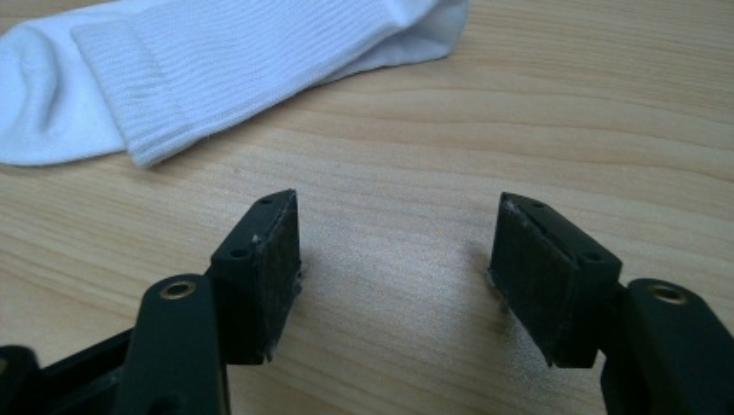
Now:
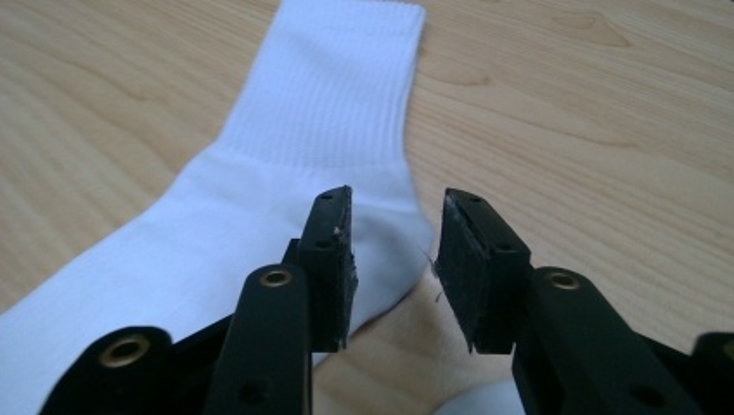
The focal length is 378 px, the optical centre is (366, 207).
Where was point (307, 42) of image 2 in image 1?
out of view
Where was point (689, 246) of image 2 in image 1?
out of view
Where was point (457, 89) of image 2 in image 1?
out of view
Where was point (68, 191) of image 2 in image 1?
out of view
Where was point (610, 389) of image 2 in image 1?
on the gripper
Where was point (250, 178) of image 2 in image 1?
out of view
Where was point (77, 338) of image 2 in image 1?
out of view
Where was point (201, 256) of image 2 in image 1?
out of view
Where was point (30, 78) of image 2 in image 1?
out of view
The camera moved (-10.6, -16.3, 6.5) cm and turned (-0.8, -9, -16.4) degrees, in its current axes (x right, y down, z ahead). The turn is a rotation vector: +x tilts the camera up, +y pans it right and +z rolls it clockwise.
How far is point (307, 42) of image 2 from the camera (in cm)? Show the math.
Match in image 1: out of view, so can't triangulate
Estimated depth ≈ 17.2 cm
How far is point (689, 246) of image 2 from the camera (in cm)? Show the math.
Match in image 1: out of view, so can't triangulate
Estimated depth ≈ 13.1 cm
